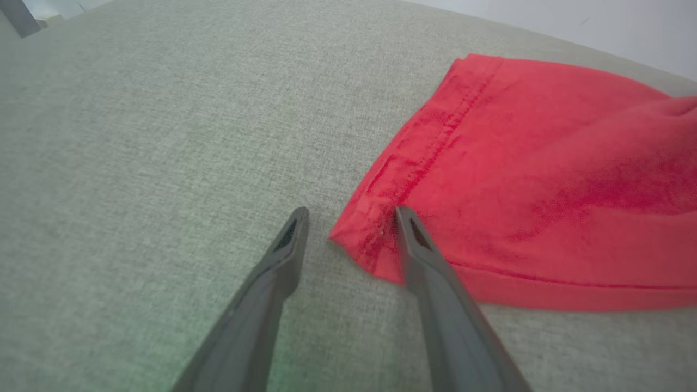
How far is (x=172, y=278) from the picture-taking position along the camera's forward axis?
0.296 feet

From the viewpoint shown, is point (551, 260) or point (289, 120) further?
point (289, 120)

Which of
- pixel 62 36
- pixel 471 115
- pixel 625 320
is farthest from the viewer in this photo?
pixel 62 36

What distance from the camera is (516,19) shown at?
423 millimetres

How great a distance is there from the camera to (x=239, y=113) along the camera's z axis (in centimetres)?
13.0

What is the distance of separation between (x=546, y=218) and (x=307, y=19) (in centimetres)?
20.8

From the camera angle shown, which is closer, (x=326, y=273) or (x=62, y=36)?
(x=326, y=273)

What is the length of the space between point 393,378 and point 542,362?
0.171 feet

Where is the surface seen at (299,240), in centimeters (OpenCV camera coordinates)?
(-1.6, 1.1, 8.8)

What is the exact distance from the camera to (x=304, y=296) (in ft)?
0.297

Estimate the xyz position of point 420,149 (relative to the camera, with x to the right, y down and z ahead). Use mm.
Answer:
(34, -27, 123)

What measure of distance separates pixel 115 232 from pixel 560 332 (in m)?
0.168

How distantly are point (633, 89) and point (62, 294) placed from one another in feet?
0.950

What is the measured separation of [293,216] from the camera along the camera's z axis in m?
0.098

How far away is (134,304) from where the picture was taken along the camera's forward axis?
0.281 ft

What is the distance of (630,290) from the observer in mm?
94

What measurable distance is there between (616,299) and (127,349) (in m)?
0.173

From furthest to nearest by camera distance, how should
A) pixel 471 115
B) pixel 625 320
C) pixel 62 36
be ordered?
pixel 62 36, pixel 471 115, pixel 625 320

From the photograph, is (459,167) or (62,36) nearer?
(459,167)

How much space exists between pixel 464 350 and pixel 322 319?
4.5 centimetres

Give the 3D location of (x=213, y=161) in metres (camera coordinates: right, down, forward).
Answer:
(-0.059, -0.020, 0.114)

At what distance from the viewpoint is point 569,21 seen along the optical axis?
405mm

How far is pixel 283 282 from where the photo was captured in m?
0.079
